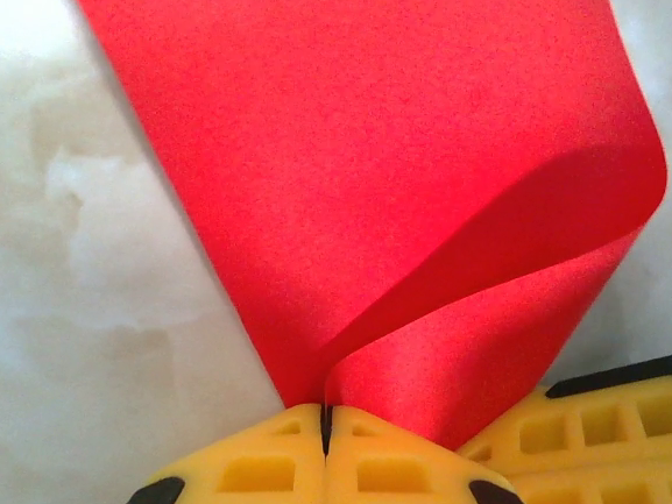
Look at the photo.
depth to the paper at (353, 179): 0.085 metres.
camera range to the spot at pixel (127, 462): 0.080 metres.
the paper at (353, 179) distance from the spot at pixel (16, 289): 0.058 metres.
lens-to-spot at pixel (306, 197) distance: 0.082 metres.
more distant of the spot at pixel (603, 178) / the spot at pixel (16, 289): The spot at pixel (603, 178).
